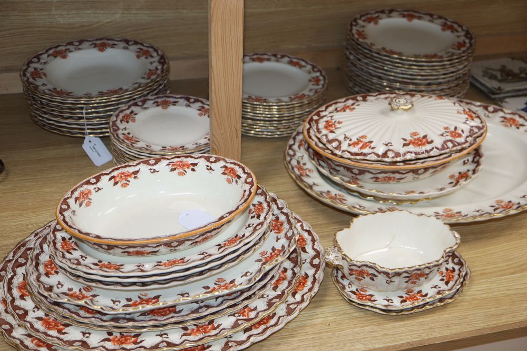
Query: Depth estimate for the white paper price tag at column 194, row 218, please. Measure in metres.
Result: Looks like 1.266 metres.
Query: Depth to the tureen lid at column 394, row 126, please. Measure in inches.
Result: About 54.6 inches from the camera.
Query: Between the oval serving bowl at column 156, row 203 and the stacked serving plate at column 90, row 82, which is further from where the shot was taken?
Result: The stacked serving plate is deeper.
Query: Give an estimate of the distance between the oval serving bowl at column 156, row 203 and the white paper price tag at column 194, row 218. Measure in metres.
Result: 0.062 metres
